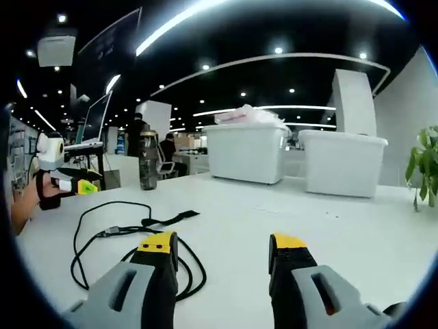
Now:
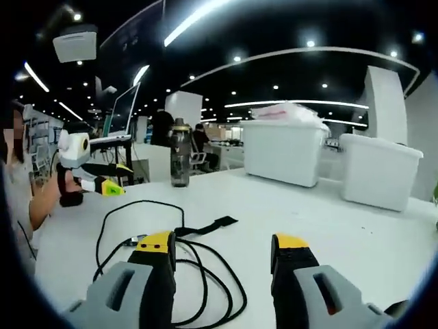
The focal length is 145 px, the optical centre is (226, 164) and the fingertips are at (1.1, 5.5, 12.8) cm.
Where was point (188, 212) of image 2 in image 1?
[155, 209]
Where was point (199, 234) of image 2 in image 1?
[164, 224]
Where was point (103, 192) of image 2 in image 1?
[79, 191]
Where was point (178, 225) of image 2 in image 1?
[145, 218]
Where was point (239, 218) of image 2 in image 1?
[201, 212]
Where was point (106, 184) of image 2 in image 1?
[81, 183]
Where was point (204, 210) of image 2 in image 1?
[171, 207]
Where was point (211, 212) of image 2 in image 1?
[176, 208]
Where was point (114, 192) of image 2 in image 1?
[89, 190]
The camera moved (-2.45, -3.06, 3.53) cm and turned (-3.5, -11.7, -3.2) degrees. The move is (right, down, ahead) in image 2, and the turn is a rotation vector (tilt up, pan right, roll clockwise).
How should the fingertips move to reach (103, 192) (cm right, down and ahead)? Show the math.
Same point in image 1: (79, 191)
Lens distortion: too large to triangulate
Estimated depth ≈ 18.9 cm
Right of the camera ≈ -22.3 cm
Down from the camera ≈ 5.1 cm
From the fingertips = (right, down, depth) − fingertips = (-22.3, 5.1, 18.9) − (1.1, 5.5, 12.8) = (-23.4, -0.4, 6.1) cm
Between the fingers? no
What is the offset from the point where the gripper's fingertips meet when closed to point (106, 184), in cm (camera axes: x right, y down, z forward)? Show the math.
Same point in image 1: (81, 183)
Lens distortion: too large to triangulate
Estimated depth ≈ 19.4 cm
Right of the camera ≈ -21.8 cm
Down from the camera ≈ 3.6 cm
From the fingertips = (right, down, depth) − fingertips = (-21.8, 3.6, 19.4) − (1.1, 5.5, 12.8) = (-22.9, -1.9, 6.6) cm
Between the fingers? no
